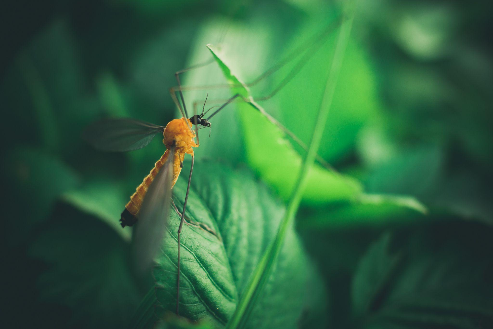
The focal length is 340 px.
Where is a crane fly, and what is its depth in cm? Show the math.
Location: (175, 153)
Endpoints: (120, 220), (336, 21)
Size in pixels = √((336 - 120)² + (220 - 21)²) = 294 px
Real size ≈ 4.1 cm
Depth = focal length · real size / size in pixels = 340 · 4.1 / 294 = 4.7 cm
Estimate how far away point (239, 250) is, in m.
0.050
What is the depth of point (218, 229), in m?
0.047
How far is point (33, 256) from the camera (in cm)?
6.5
